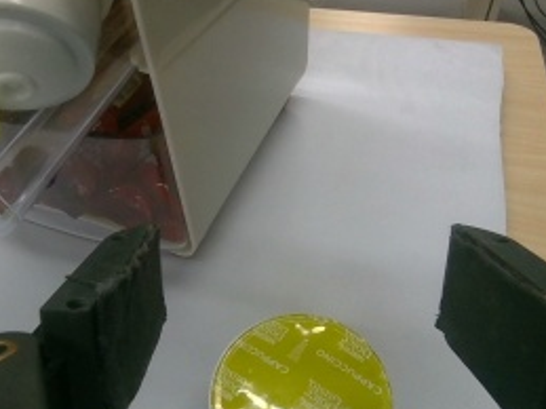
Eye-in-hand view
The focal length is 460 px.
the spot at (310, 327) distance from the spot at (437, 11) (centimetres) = 204.6
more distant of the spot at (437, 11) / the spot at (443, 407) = spot at (437, 11)
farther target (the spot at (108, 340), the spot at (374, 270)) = spot at (374, 270)
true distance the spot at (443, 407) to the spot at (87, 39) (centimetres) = 16.5
